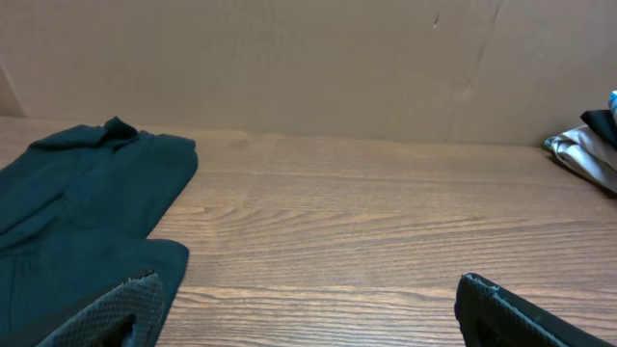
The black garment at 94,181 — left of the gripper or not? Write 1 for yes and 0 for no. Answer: 1
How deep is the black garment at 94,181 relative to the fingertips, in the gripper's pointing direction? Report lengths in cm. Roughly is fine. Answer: About 28cm.
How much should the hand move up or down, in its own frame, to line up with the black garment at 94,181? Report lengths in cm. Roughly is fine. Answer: Down by 11cm.
